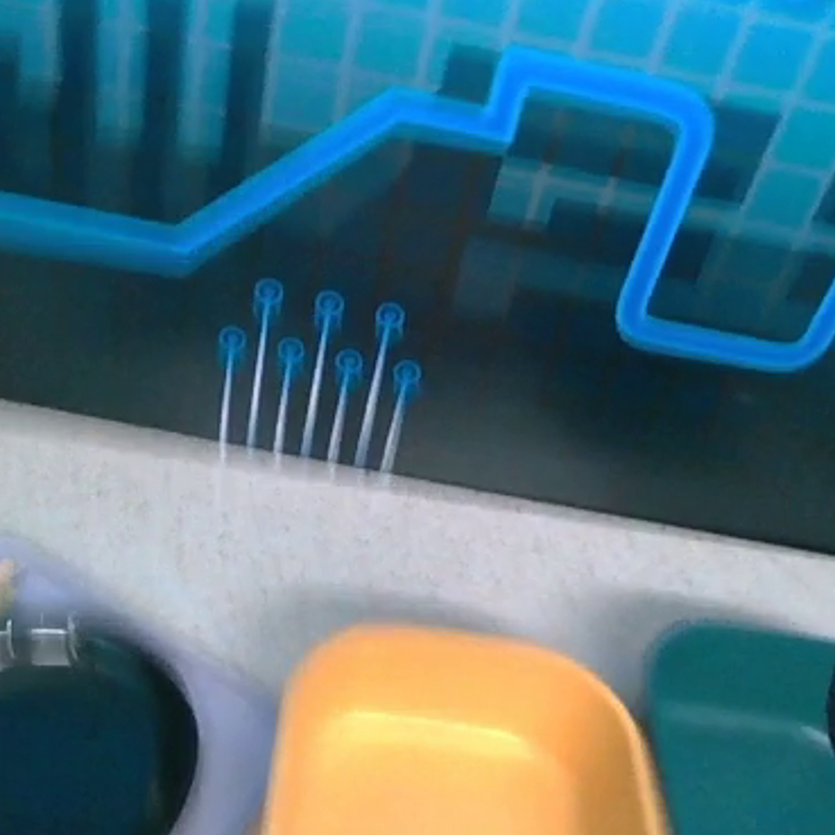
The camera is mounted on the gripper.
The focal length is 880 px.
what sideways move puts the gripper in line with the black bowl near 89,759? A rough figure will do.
Left 14cm
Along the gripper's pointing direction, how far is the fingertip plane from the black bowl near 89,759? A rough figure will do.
20cm
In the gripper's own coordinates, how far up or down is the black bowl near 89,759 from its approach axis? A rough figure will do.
Down 28cm
